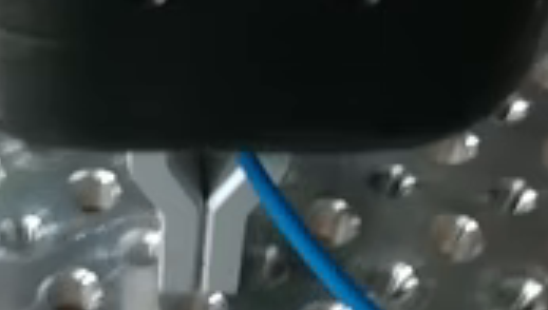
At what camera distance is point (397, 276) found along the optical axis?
15.7 cm

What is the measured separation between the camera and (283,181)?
16.6 centimetres

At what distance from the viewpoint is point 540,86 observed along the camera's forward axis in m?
0.188

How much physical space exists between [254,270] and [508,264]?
0.135 ft

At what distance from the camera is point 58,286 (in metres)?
0.147

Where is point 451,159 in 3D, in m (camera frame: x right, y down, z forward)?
(0.030, 0.001, 0.174)

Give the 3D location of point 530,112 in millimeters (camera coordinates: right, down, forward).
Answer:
(46, -7, 184)

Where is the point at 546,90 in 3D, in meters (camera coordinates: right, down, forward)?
(0.049, -0.012, 0.188)

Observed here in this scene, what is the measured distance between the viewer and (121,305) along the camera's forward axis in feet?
0.480

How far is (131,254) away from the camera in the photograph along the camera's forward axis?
15.2cm

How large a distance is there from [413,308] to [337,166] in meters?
0.029

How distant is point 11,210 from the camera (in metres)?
0.154

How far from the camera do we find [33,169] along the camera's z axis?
160mm

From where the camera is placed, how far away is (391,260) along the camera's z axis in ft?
0.522
